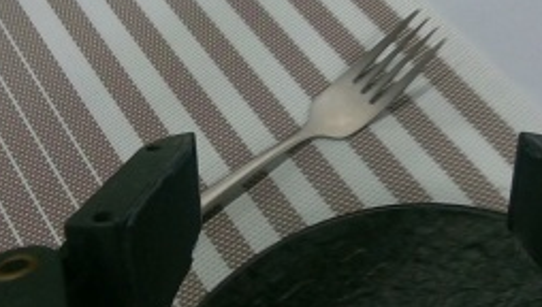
Identify the one closer to the camera: the point at (152, 11) or the point at (374, 250).
the point at (374, 250)
Of the point at (99, 26) and the point at (500, 201), which lies nearer to the camera?
the point at (500, 201)
The slim silver metal fork at (336, 116) or the point at (417, 297), farther from camera?
the slim silver metal fork at (336, 116)
Give me the depth of the point at (464, 276).
around 16.0 cm
I'm checking: the point at (199, 103) further than 33 cm from the camera? (yes/no)
no
I'd like to know the distance between the slim silver metal fork at (336, 116) and the point at (500, 201).
around 7.6 cm
Work out how far the point at (374, 250) is from the point at (417, 297).
around 2.3 cm
Judging from the image, how far is the point at (464, 276) from the point at (152, 11)?
around 17.9 cm
